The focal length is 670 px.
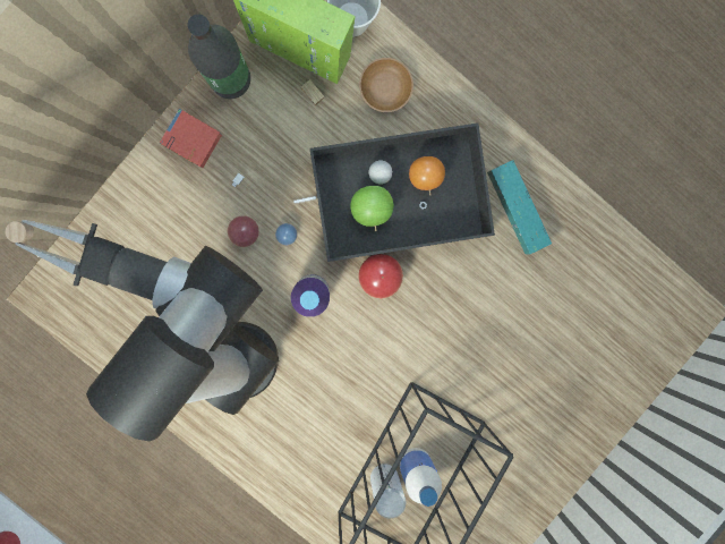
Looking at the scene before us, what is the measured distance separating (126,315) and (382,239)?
493 mm

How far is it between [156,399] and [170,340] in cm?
7.2

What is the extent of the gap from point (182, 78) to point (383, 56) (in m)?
0.719

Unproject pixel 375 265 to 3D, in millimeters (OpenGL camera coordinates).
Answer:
(23, 11, -1188)

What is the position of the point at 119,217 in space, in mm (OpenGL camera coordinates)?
(-445, 101, -1229)

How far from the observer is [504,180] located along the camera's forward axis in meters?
1.227

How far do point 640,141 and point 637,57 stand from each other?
24.8 cm

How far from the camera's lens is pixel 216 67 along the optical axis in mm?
1032

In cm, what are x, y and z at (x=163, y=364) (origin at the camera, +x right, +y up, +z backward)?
(-23.5, -10.9, -79.3)

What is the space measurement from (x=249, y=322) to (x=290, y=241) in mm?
172

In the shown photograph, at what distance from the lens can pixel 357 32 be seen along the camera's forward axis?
3.909ft

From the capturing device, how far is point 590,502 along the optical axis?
123.6 centimetres

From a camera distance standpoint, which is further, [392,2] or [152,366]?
[392,2]

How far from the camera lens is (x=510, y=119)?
1.258m

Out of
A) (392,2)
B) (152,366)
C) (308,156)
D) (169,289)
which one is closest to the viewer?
(152,366)

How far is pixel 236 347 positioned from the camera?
1.107 m

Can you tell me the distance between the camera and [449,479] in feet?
4.210

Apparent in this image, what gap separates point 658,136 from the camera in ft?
6.617

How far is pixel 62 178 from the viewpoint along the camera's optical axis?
60.88 inches

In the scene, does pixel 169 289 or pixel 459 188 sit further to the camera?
pixel 459 188

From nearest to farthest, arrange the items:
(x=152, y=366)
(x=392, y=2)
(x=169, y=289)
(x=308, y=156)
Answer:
(x=152, y=366), (x=169, y=289), (x=308, y=156), (x=392, y=2)

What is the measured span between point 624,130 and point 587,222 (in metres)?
0.882
